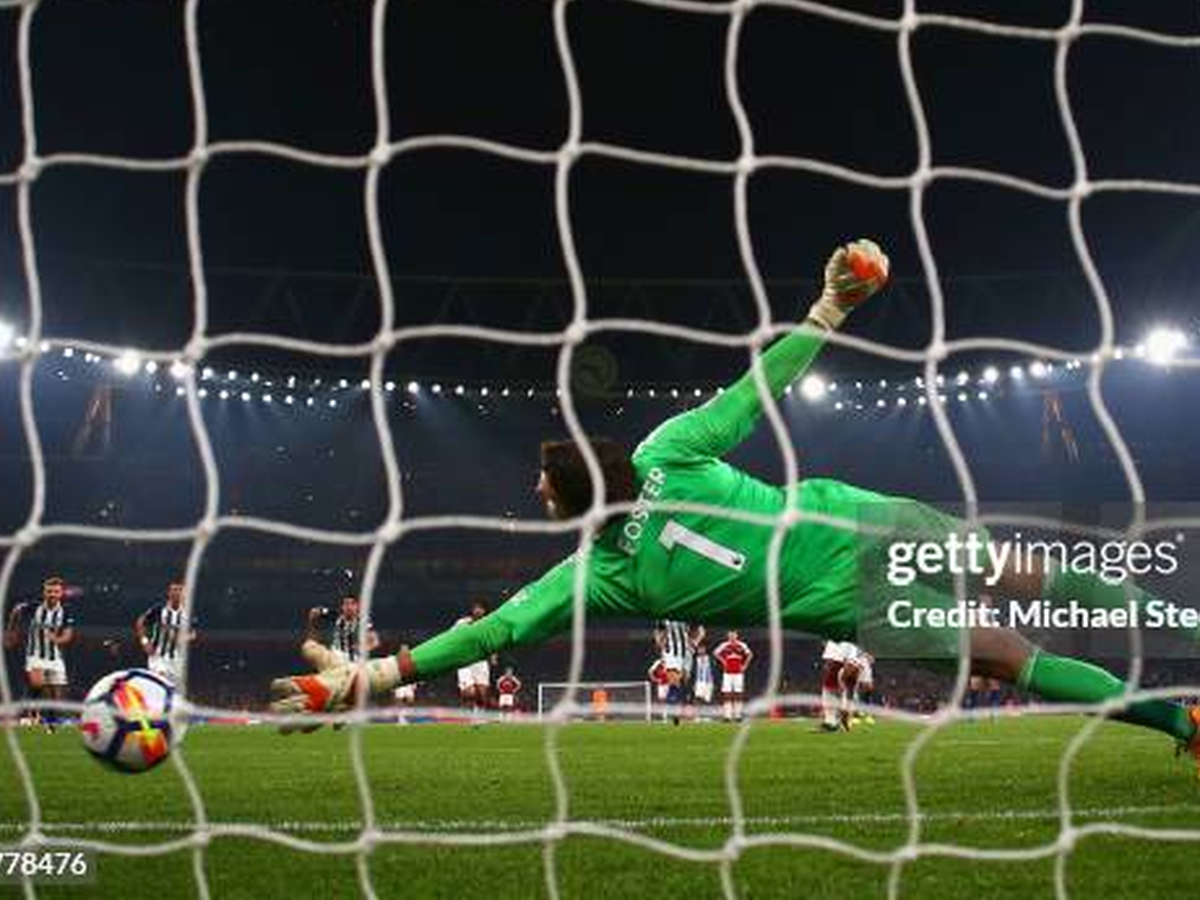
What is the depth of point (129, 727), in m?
3.422
